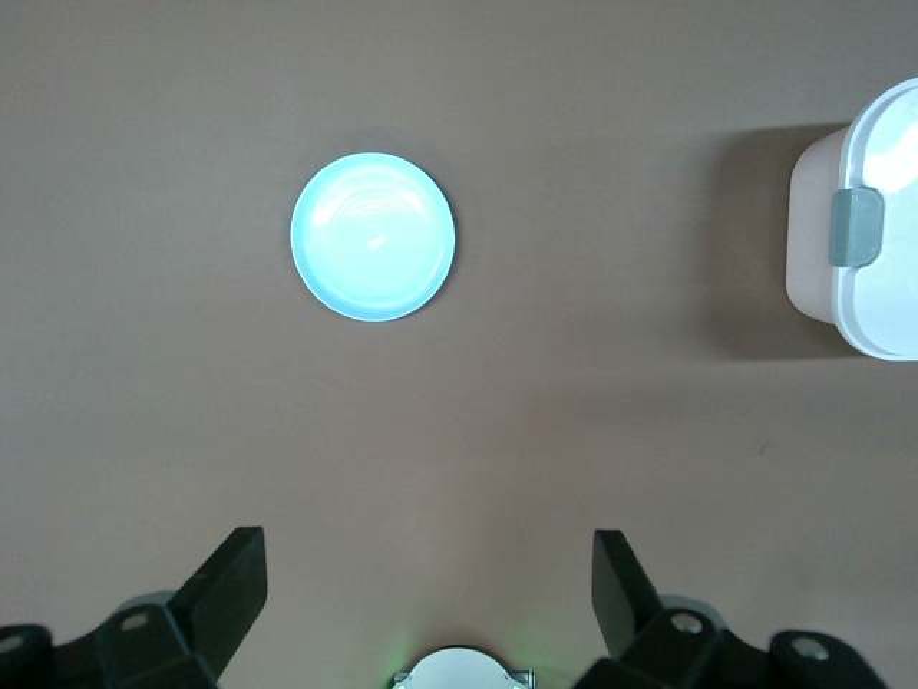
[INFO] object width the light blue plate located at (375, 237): 18.2 cm
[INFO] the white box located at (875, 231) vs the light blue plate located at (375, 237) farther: the light blue plate
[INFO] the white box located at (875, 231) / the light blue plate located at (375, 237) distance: 47.6 cm
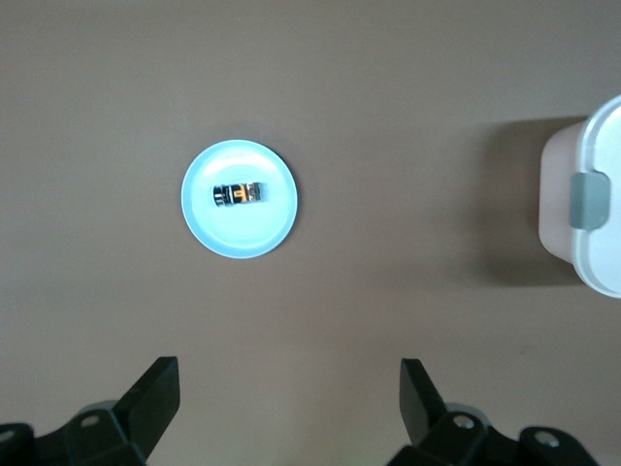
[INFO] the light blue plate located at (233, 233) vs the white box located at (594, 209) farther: the light blue plate
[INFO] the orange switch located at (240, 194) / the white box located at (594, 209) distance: 45.3 cm
